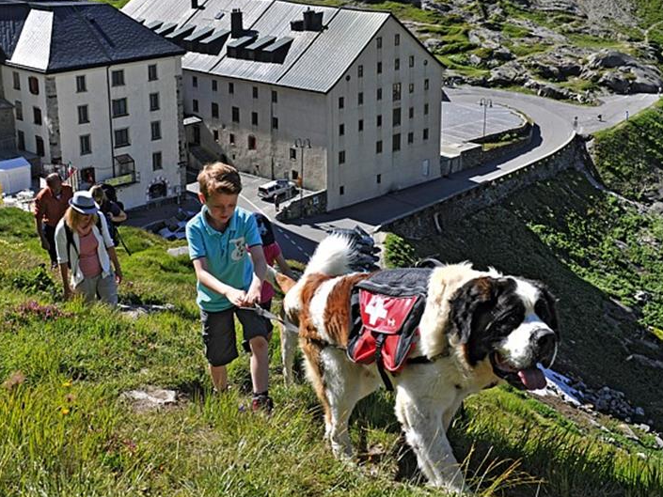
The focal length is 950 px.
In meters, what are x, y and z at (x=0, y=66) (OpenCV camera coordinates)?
(-18.37, -10.13, 52.07)

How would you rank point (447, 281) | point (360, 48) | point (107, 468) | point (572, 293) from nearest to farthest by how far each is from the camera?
point (107, 468)
point (447, 281)
point (572, 293)
point (360, 48)

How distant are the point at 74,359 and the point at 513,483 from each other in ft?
13.9

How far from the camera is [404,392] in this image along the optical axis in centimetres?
700

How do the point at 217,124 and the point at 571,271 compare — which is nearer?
the point at 571,271

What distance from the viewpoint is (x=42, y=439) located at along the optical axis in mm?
5465

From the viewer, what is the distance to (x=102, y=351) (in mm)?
9302

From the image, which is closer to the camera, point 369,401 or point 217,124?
point 369,401

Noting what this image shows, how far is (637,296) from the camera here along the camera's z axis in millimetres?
49132

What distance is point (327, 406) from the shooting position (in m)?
7.80

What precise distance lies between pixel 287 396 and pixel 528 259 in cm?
4473

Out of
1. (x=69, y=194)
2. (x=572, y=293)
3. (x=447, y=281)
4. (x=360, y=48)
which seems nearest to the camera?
(x=447, y=281)

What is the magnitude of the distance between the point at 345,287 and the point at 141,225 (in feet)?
140

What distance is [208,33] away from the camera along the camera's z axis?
65.6 meters

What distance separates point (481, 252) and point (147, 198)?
748 inches

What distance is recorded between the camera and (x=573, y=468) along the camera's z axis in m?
7.50

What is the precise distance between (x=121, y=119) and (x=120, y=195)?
454 cm

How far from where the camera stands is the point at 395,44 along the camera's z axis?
193ft

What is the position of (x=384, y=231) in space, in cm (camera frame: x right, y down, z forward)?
(281, -91, 5118)

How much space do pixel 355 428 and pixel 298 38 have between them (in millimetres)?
54174

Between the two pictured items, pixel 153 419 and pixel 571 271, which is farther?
pixel 571 271

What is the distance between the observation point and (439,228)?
179 feet

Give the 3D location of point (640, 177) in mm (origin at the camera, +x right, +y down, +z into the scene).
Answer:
(22111, -5118, 69173)
